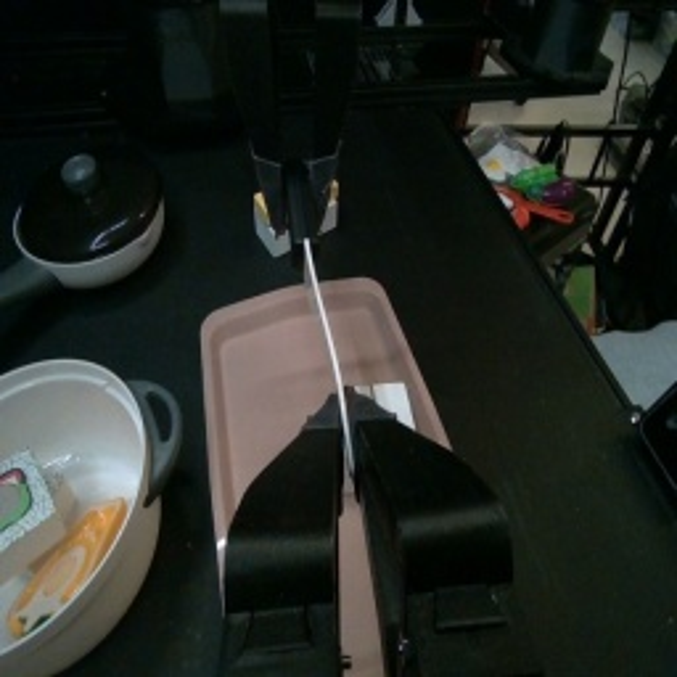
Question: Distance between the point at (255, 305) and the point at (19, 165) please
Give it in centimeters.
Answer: About 31.9cm.

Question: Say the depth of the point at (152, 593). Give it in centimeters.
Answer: About 22.9cm.

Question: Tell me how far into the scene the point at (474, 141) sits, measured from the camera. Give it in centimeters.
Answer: About 94.1cm.

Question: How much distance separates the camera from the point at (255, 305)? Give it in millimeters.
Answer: About 330mm.

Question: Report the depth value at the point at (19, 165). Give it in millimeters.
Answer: About 439mm.

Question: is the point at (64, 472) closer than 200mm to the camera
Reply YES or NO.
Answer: NO.

